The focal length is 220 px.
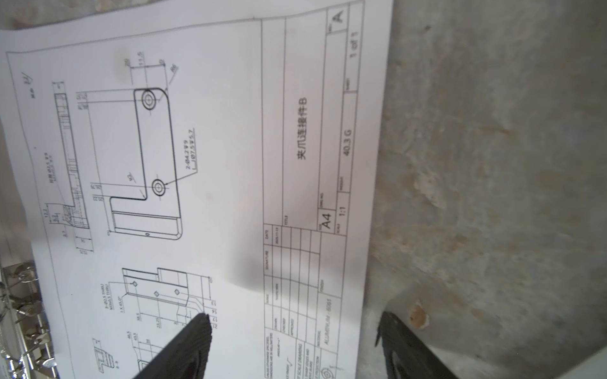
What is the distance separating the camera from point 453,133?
8.2cm

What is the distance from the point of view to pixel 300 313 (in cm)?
10.6

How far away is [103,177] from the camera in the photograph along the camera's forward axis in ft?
0.403

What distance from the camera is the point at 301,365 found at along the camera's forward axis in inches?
4.36

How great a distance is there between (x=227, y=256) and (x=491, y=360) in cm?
12.5

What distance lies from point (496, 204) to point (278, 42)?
102 mm

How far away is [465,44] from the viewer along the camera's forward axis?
3.07 inches

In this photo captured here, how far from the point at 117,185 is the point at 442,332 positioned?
0.593 ft

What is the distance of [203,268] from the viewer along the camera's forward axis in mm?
116

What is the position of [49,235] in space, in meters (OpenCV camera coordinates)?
(-0.180, 0.030, 0.143)

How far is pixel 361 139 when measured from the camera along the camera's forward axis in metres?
0.089

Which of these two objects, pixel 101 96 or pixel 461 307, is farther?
pixel 101 96

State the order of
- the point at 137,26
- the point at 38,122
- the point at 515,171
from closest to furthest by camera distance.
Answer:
1. the point at 515,171
2. the point at 137,26
3. the point at 38,122

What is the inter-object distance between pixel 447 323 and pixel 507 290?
2.5cm

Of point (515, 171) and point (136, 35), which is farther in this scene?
point (136, 35)

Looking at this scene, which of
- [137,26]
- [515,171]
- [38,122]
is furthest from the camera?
[38,122]

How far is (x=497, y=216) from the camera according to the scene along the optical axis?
83 millimetres

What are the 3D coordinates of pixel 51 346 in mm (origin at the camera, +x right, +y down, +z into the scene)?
(-210, 122, 163)

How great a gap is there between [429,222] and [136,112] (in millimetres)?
149

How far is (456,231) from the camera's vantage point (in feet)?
0.283

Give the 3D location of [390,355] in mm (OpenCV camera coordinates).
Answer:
(33, 59, 80)

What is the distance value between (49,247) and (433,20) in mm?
255
